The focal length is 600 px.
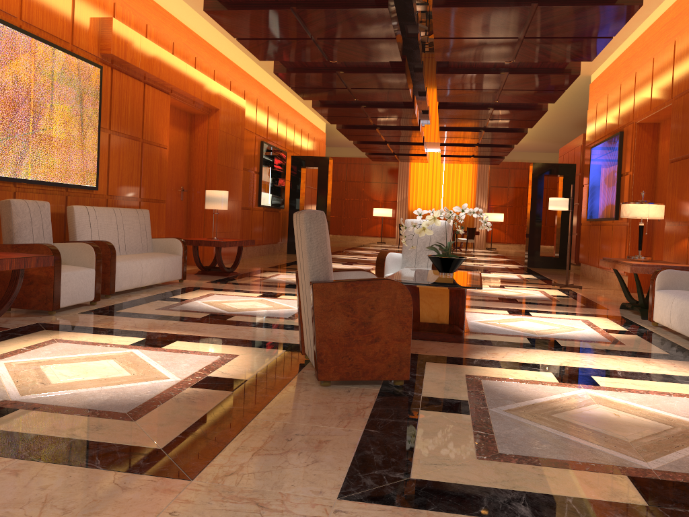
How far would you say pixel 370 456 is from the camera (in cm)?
232

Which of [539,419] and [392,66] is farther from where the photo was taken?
[392,66]

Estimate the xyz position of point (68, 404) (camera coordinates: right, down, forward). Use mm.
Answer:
(-1276, 788, 2760)

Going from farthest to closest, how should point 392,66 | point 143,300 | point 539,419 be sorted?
1. point 392,66
2. point 143,300
3. point 539,419

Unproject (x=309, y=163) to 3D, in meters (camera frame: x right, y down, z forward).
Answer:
(-0.89, -1.80, 15.05)

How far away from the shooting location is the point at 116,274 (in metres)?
6.17

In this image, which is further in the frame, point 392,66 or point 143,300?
point 392,66

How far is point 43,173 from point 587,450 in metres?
5.62

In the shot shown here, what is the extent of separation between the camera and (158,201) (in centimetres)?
867

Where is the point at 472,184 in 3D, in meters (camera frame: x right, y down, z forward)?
(5.51, -2.17, 25.61)

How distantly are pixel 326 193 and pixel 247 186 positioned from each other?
301 centimetres

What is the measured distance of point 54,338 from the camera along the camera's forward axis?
163 inches

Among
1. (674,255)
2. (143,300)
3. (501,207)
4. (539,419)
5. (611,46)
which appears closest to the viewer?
(539,419)

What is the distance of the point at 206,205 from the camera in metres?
8.87

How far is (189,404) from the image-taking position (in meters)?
2.84

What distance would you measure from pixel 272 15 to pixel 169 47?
2.43m

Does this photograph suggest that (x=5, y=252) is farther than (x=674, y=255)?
No

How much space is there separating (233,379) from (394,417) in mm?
998

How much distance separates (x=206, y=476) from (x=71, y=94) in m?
5.54

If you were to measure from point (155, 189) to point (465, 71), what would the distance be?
5036 mm

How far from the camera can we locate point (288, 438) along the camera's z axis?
8.09ft

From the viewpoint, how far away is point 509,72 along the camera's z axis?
9.18 metres

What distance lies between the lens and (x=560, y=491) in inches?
82.1
